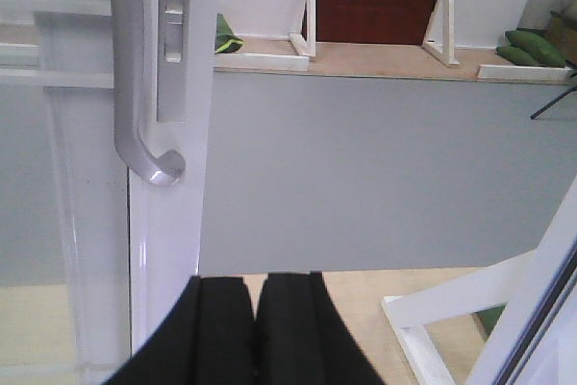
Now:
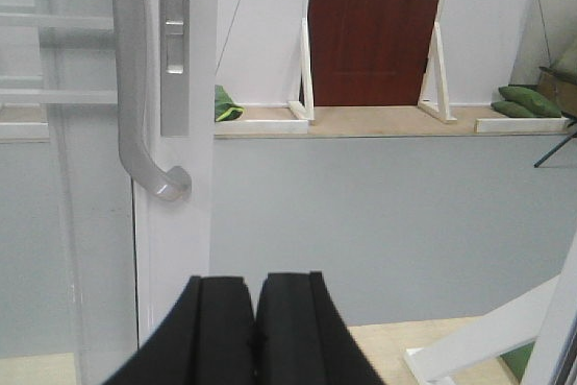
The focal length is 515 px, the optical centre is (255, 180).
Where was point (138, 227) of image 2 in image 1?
[131, 205]
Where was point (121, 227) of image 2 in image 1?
[115, 205]
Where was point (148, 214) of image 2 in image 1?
[142, 193]
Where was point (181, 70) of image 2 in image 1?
[179, 58]
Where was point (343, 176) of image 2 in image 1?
[339, 119]
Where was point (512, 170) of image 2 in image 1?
[509, 121]
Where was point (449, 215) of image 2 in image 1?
[440, 165]
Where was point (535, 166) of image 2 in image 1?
[532, 118]
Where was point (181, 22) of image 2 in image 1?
[181, 11]
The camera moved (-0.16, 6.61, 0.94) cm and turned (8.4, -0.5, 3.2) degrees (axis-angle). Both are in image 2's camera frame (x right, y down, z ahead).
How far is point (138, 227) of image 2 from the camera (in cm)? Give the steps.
Match in image 1: (131, 205)
Lens distortion: small
Corrected for the turn = (131, 205) rotated by (-8.4, 0.5, -3.2) degrees = (137, 289)
Shift in y = 289 - 227 = 62 px
Pixels from centre = 289 - 180 = 109 px
Depth = (focal length × move down - pixels from centre × move ahead) / shift = (515 × 6.61 - 109 × 0.94) / 62 = (3404.15 - 102.46) / 62 = 3301.69 / 62 = 53.3 cm
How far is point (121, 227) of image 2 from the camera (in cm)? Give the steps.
Match in image 1: (115, 205)
Lens distortion: small
Corrected for the turn = (115, 205) rotated by (-8.4, 0.5, -3.2) degrees = (121, 289)
Shift in y = 289 - 227 = 62 px
Pixels from centre = 289 - 180 = 109 px
Depth = (focal length × move down - pixels from centre × move ahead) / shift = (515 × 6.61 - 109 × 0.94) / 62 = (3404.15 - 102.46) / 62 = 3301.69 / 62 = 53.3 cm
